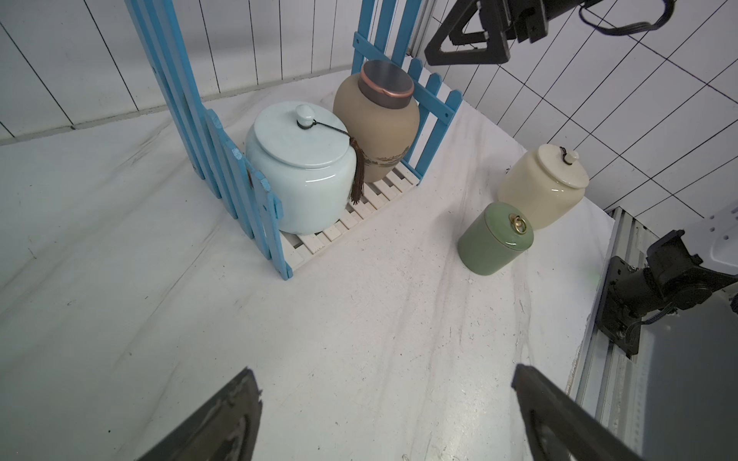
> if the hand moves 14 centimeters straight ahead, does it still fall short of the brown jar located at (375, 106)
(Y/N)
Y
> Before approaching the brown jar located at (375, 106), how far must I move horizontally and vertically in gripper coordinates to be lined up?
left by 0.7 centimeters, up by 7.2 centimeters
